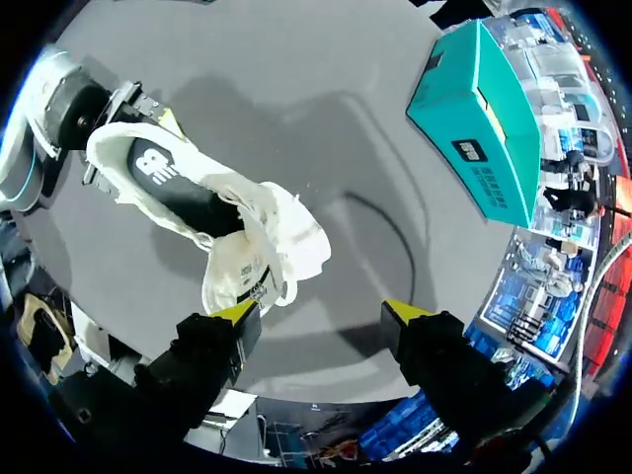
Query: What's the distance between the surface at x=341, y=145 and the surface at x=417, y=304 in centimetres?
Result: 35.3 centimetres
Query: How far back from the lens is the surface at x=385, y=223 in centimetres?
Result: 32.3 centimetres
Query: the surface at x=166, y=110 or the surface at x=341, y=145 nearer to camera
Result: The surface at x=166, y=110
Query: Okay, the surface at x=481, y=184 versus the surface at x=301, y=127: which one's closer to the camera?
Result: The surface at x=301, y=127
